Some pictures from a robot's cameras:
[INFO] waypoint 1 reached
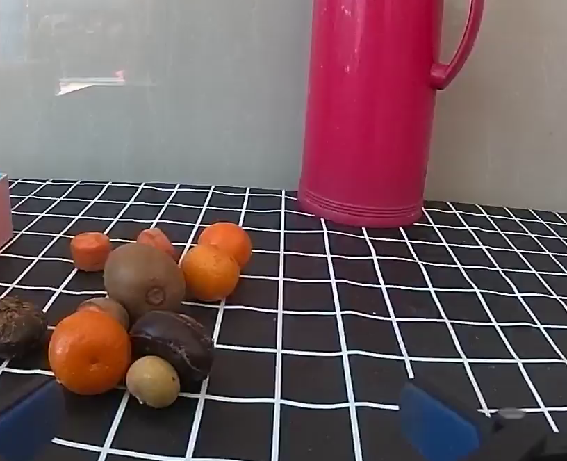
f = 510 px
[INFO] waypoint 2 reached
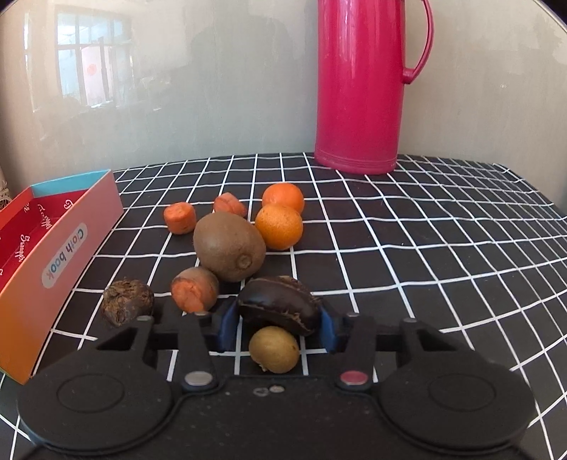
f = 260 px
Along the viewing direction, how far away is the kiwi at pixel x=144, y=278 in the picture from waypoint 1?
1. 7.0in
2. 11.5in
2
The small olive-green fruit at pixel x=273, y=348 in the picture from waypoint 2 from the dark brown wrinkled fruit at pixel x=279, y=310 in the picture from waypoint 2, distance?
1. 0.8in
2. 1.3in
1
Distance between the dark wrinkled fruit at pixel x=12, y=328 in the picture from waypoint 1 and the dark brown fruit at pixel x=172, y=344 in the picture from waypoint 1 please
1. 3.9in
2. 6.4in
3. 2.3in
1
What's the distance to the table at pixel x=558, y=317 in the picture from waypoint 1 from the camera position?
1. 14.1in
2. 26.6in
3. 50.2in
1
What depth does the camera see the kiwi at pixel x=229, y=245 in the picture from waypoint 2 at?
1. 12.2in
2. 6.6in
2
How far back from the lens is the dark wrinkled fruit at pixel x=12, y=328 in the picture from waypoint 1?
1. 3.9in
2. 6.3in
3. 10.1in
3
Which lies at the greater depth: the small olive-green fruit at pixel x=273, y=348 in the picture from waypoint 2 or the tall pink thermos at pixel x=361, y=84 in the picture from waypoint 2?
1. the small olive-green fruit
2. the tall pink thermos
2
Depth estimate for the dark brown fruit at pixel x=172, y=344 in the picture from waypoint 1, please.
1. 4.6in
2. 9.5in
2
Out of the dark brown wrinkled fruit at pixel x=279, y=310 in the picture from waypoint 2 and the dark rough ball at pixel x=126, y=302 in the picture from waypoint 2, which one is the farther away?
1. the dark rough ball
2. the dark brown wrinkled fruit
1
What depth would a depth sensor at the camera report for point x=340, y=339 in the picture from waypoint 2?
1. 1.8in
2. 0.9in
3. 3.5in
3
